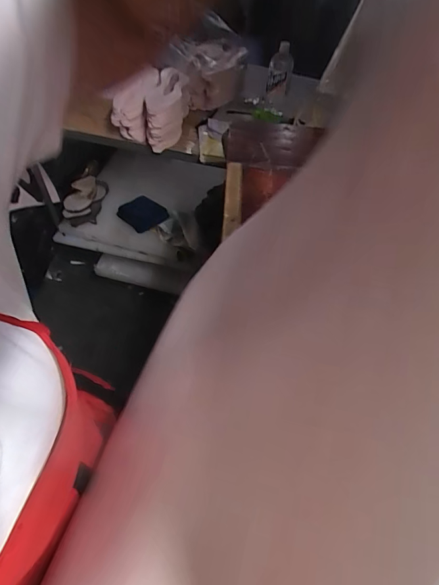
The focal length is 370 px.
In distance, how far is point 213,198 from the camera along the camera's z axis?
119.7cm

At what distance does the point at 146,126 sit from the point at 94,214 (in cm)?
48.8

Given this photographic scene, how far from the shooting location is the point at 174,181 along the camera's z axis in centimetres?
164.1

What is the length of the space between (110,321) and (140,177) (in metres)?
0.679

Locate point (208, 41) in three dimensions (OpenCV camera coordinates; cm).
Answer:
(-3.8, -88.9, 129.4)

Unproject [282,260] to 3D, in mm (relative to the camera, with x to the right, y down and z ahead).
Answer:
(101, -51, 586)

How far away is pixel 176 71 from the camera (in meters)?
1.166

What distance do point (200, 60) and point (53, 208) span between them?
0.744 meters

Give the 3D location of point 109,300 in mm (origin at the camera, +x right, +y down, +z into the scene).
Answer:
(-497, 34, 1652)

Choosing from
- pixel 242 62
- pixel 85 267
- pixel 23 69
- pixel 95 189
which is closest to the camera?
pixel 23 69

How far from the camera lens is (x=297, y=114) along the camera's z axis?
3.913ft

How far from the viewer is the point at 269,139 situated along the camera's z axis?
2.850 feet

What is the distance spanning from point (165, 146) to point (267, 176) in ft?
1.408

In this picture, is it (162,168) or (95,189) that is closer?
(95,189)

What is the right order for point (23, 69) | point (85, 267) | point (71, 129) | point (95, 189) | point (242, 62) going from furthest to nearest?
point (85, 267) > point (95, 189) > point (242, 62) > point (71, 129) > point (23, 69)

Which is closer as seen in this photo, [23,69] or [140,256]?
[23,69]

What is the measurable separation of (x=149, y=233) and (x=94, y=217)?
0.219 m

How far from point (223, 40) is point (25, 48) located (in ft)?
4.232

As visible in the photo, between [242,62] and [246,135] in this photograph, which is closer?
[246,135]

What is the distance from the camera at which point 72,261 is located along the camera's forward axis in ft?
5.207

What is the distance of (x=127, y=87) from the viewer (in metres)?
1.140

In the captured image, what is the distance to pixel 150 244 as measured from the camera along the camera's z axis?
142.3cm

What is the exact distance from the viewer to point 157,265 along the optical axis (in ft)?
4.706
